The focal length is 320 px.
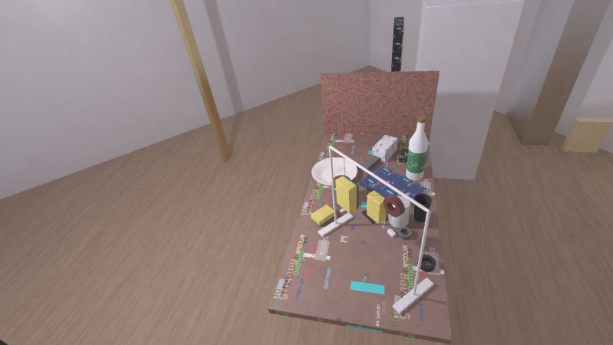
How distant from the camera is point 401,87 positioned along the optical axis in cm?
159.1

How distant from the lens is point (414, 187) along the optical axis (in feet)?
4.58

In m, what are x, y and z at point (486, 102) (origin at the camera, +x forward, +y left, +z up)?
(2.222, -1.261, 0.490)

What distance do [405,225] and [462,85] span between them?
4.679 ft

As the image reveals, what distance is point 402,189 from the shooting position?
139.3cm

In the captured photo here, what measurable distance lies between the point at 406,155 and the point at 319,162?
16.70 inches

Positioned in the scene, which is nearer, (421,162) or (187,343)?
(421,162)

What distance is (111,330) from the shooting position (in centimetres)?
194.8

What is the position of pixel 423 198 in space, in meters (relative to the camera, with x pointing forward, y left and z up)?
(1.240, -0.455, -0.103)

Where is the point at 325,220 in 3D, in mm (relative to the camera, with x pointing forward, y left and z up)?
(1295, -79, -194)

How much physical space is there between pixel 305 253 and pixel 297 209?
140.2 cm

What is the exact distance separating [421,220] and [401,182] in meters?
0.24

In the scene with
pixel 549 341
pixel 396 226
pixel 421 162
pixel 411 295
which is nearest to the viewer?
pixel 411 295

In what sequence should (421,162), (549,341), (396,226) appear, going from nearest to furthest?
(396,226) < (421,162) < (549,341)

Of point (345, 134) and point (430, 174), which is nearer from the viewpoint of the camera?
point (430, 174)

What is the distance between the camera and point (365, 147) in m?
1.70

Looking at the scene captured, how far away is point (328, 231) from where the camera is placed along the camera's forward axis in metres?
1.25

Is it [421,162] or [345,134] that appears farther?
[345,134]

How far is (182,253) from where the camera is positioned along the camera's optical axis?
2.37 m

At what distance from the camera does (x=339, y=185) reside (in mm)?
1030

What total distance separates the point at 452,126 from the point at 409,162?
1205mm

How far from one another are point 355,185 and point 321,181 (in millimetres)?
495

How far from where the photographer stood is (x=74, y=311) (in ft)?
6.84
